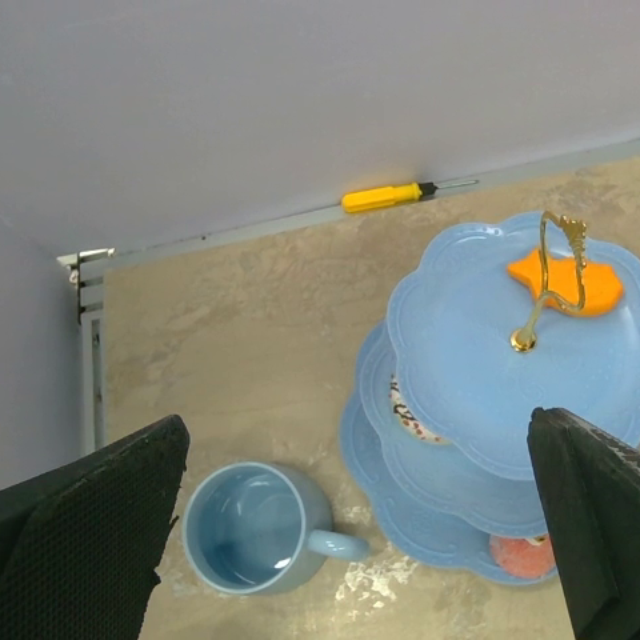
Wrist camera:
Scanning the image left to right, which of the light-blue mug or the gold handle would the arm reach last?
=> the gold handle
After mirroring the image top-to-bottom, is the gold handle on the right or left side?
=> right
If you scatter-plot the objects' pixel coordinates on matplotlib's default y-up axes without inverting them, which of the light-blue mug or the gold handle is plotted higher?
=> the light-blue mug
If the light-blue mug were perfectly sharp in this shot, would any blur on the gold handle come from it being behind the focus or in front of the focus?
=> in front of the focus
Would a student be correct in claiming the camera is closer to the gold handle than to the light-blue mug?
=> yes
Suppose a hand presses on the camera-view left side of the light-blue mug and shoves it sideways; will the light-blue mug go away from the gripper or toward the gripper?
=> toward the gripper
